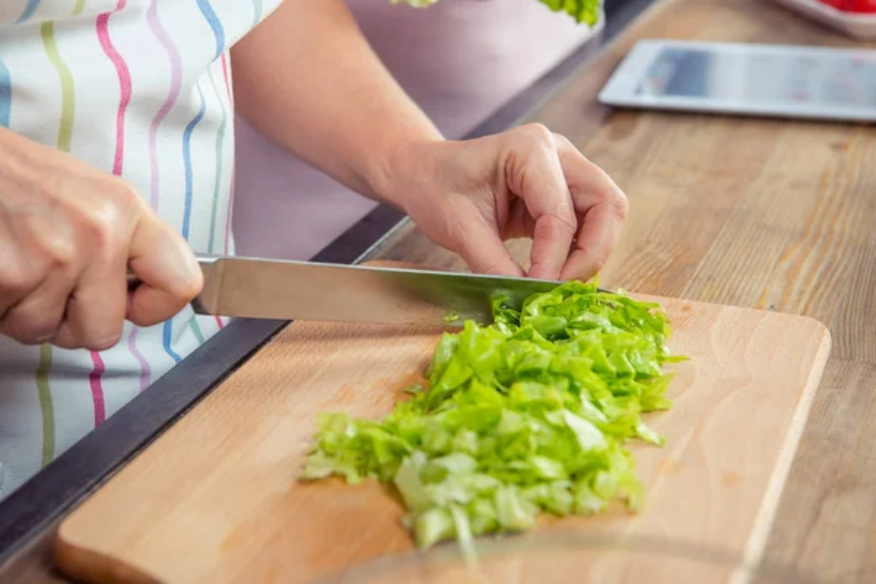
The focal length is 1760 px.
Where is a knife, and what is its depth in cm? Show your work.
Position in the image: (351, 291)
Edges: (129, 285), (552, 288)
Span in pixels = √((552 - 129)² + (288 - 285)²) = 423 px
Actual span ≈ 21.0 cm
Depth = focal length × actual span / span in pixels = 1760 × 21.0 / 423 = 87.4 cm
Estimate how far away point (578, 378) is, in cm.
80.7
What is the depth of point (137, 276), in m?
0.793
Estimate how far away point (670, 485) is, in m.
0.765
